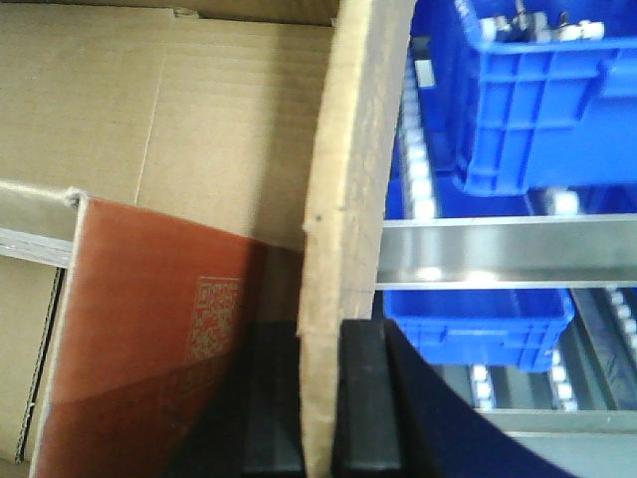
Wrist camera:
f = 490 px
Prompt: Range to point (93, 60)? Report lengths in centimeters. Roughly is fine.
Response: 33

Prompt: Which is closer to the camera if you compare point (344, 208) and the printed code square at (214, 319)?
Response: point (344, 208)

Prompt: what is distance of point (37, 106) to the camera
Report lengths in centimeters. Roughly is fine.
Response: 33

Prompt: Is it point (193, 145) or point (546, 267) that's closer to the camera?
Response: point (193, 145)

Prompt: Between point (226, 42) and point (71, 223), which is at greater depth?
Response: point (226, 42)

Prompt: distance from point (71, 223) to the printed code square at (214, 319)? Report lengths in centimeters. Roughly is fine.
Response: 6

